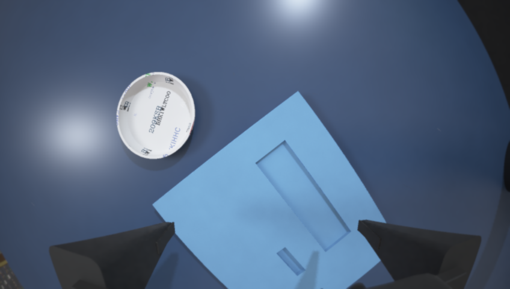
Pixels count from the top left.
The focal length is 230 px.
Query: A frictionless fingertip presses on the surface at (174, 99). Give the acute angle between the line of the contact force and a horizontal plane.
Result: 90°
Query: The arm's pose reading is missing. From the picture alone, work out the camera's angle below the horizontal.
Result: 87°
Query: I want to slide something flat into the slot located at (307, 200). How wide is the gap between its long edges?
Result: 1.1 inches
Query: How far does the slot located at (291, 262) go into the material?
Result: 0.2 inches
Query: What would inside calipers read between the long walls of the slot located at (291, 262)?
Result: 0.3 inches
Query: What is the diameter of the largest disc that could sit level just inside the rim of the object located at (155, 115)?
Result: 2.5 inches
